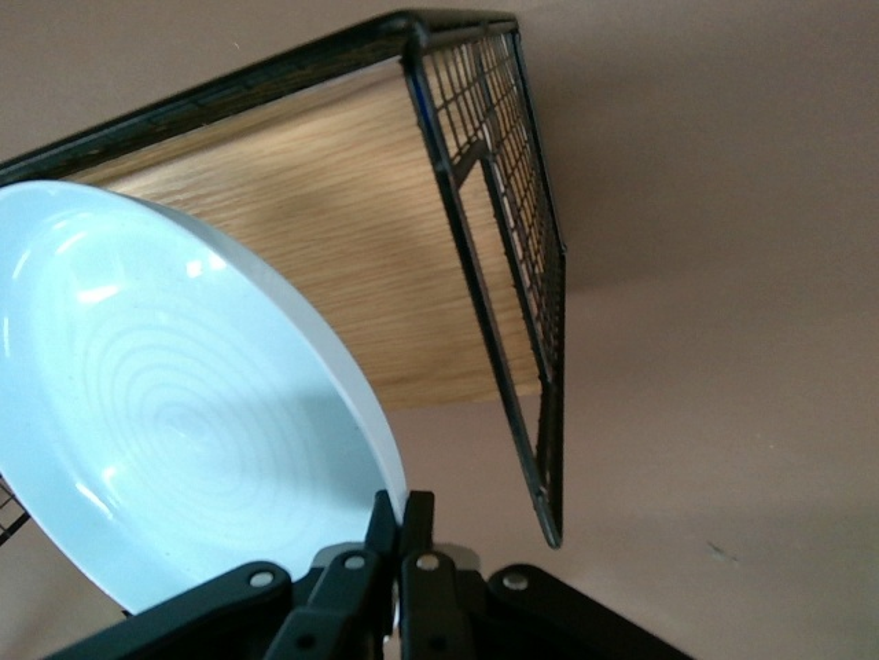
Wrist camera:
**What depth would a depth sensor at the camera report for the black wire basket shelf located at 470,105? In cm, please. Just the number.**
15.7

